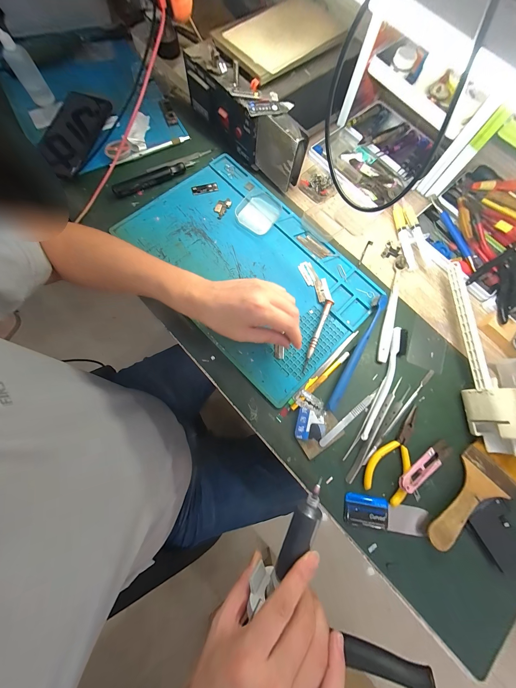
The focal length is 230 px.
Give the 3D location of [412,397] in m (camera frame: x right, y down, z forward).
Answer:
(0.219, 0.075, 0.326)

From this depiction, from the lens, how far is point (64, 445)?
0.736 ft

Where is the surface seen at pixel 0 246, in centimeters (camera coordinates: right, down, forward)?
(-25.9, -9.8, 23.2)

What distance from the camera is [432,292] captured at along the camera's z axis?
37.7 cm

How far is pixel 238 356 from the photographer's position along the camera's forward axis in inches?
12.85

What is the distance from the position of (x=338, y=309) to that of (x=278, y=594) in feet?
1.07

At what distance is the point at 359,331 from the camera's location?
1.137ft

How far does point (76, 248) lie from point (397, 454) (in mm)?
480

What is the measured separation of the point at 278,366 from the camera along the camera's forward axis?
1.079 ft

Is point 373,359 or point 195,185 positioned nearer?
point 373,359

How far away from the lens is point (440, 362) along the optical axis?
13.60 inches

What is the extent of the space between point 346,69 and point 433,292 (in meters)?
0.38

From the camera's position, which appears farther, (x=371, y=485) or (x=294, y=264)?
(x=294, y=264)

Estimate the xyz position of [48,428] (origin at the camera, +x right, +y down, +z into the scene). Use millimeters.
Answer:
(-198, 80, 218)

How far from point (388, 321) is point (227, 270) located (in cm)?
25.8

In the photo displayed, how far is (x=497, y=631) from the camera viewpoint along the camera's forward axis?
10.42 inches

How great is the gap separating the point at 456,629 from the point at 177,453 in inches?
16.41

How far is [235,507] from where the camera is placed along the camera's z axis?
50.6 centimetres

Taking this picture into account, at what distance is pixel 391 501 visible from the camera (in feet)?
0.95

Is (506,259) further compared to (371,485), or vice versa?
(506,259)

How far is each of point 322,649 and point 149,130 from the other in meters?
0.72
